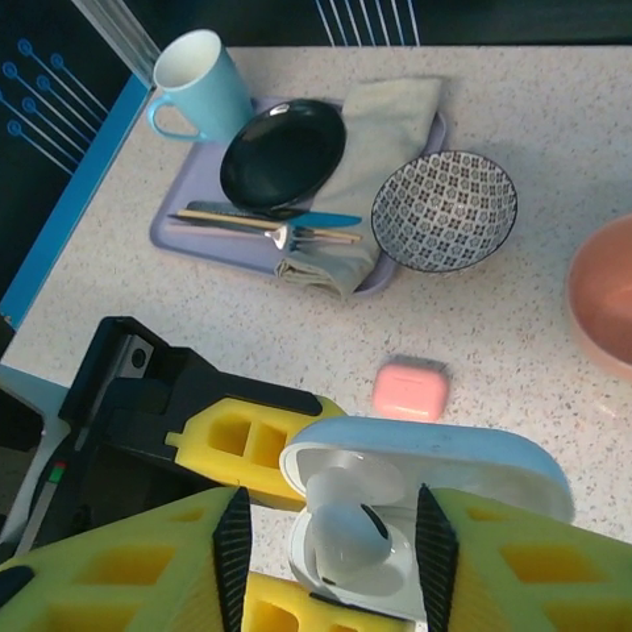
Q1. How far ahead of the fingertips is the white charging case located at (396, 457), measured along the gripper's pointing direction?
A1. 1.5 cm

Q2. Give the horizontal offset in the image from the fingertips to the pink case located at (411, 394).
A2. right by 6.7 cm

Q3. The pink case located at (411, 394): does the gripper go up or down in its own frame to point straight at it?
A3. down

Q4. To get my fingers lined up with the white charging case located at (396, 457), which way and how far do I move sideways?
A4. right by 1.3 cm

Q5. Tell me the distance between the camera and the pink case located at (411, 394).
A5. 41.4 cm

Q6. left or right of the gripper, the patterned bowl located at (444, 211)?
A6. right

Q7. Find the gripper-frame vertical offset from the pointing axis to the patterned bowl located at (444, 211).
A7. down by 4.6 cm

